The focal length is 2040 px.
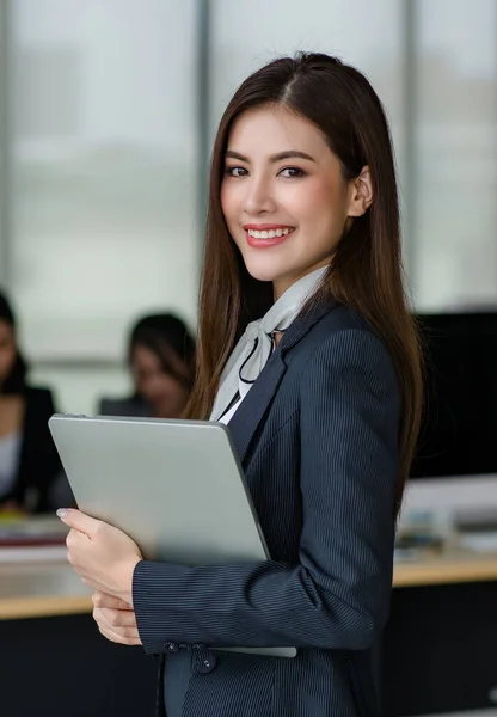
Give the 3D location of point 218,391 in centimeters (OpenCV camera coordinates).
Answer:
(-5, 5, 316)

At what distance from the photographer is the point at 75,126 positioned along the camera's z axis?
10.5 meters

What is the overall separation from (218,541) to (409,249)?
8677 mm

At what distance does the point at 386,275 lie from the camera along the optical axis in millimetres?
2745

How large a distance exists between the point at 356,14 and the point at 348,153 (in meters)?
8.35

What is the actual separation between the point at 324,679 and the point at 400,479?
384 millimetres

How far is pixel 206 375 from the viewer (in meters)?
3.23

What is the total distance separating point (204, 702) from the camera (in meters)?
2.64

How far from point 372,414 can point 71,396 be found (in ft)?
27.3

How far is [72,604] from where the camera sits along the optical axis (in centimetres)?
449

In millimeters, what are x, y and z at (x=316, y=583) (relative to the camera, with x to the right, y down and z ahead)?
(81, 270, 2436)

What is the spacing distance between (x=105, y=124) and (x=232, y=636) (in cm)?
816

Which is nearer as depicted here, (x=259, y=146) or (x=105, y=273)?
(x=259, y=146)

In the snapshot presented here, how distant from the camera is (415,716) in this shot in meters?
5.18

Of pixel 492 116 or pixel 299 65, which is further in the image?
pixel 492 116

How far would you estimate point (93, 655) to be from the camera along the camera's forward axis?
4678 mm

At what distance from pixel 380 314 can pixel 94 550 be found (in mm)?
488

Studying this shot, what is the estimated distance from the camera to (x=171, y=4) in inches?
414

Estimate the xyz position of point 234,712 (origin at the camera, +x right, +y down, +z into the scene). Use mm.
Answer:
(-18, 452, 2596)

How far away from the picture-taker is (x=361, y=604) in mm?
2424

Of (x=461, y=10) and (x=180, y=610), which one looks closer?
(x=180, y=610)
